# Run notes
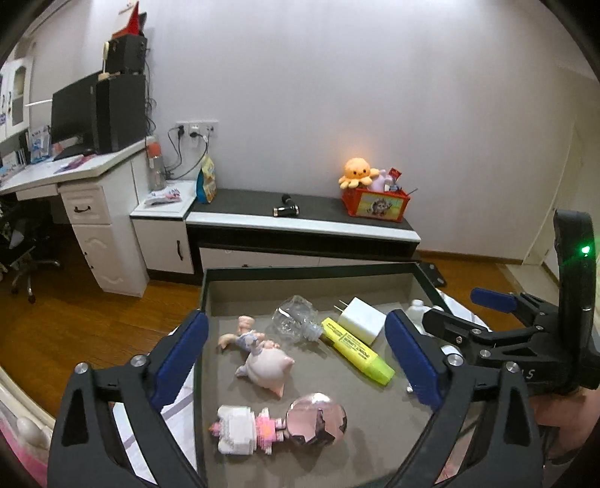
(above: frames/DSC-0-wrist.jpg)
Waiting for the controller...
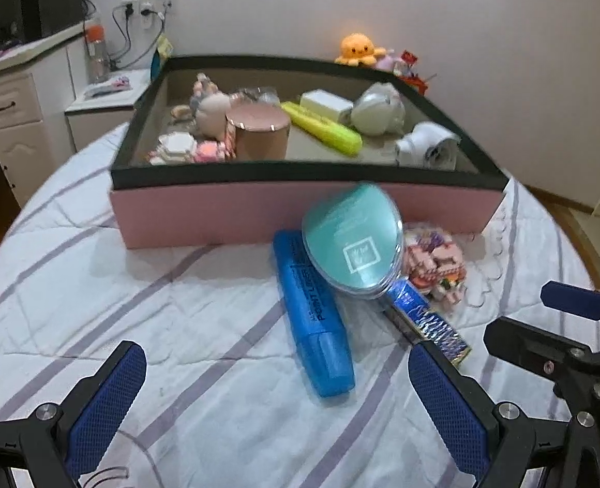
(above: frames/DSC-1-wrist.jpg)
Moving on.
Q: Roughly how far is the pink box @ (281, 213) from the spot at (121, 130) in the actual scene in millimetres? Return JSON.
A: {"value_mm": 215}
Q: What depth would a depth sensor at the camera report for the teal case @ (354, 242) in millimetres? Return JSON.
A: {"value_mm": 159}
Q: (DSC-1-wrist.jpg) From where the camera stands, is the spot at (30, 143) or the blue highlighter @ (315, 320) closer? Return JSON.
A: {"value": "blue highlighter @ (315, 320)"}
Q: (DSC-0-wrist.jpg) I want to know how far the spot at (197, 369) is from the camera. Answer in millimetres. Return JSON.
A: {"value_mm": 156}
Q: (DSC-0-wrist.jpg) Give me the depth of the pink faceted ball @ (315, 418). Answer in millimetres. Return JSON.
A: {"value_mm": 133}
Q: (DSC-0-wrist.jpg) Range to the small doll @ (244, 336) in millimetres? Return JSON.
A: {"value_mm": 199}
